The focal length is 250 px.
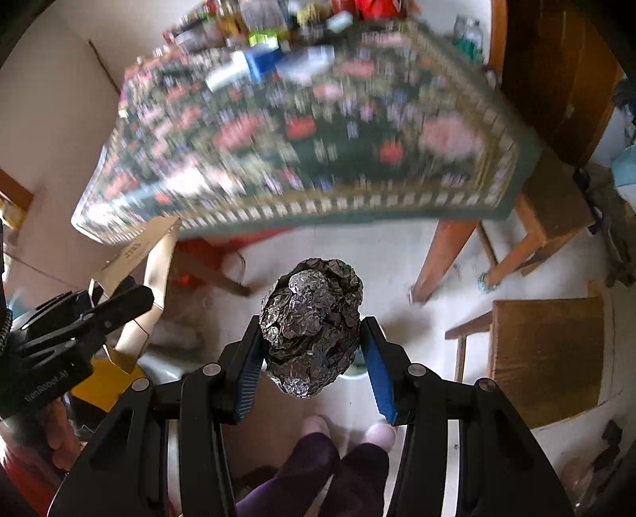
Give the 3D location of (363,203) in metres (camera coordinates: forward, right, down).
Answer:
(0.237, 0.053, -0.060)

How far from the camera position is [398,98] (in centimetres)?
18.1

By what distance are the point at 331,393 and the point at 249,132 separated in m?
0.818

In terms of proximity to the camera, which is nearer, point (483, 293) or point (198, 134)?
point (198, 134)

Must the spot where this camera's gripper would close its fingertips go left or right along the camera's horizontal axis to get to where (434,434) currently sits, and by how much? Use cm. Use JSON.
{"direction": "right", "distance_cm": 3.2}

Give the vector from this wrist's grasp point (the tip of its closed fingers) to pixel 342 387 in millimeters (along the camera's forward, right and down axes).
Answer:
(638, 107, 395)

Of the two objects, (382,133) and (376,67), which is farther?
(376,67)

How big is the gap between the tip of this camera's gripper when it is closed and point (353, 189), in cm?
14.4

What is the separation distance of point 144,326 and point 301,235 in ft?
2.915

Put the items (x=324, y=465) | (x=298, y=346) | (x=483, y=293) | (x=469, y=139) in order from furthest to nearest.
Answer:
(x=483, y=293)
(x=324, y=465)
(x=469, y=139)
(x=298, y=346)

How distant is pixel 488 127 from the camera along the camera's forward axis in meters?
0.141

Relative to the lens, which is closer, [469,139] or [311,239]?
[469,139]

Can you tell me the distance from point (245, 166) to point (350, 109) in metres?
0.109

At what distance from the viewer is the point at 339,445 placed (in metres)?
0.689

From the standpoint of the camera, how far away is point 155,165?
0.267 metres

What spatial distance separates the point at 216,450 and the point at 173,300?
120.3 centimetres

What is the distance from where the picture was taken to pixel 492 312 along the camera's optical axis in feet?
1.128

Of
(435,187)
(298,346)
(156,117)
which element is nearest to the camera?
(298,346)

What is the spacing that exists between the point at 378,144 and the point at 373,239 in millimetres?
779

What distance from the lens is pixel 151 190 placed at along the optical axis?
0.250 meters

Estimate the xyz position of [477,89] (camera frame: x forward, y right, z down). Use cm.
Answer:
(16.2, 17.5, -18.2)

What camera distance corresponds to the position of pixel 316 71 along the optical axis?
242 millimetres

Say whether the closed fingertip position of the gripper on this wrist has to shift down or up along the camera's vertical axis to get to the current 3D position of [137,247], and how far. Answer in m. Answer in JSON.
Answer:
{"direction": "up", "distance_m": 0.048}

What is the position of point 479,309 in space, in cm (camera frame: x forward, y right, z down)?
(72.0, 61.1, 16.6)

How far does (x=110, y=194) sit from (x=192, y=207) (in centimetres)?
20.2

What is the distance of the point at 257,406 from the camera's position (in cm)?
81.4

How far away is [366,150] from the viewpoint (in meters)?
0.174
